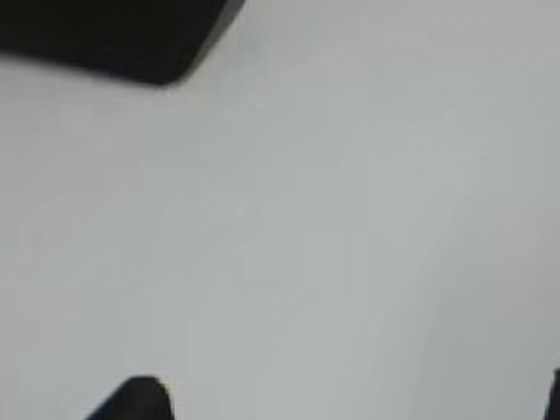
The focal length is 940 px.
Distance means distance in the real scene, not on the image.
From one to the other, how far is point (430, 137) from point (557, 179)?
0.183 feet

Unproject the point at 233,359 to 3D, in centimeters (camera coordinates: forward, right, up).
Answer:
(35.4, -1.8, -5.6)

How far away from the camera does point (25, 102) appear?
16.85 inches

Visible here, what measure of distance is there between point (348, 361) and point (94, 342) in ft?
0.32

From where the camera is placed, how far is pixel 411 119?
1.315 ft

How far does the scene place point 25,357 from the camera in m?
0.36

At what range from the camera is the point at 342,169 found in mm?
392

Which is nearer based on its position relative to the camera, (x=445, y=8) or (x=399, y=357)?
(x=399, y=357)

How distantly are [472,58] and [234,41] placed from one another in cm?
10.7

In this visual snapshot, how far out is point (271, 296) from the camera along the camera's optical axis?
0.37m

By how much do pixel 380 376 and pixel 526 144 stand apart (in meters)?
0.12

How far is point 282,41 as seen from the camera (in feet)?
1.41

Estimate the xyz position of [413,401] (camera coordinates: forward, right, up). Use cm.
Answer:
(33.7, 4.8, -7.0)

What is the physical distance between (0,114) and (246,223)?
12.4 centimetres

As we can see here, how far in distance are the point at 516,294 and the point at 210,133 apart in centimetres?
14.7

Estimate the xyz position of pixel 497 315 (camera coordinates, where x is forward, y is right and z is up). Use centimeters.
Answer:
(35.0, 8.3, -4.0)

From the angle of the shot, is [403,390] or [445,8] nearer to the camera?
[403,390]

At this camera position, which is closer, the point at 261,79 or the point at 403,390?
the point at 403,390

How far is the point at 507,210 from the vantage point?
373 mm

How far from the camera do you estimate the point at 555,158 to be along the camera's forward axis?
0.38 meters

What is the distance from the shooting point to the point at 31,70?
0.44 m
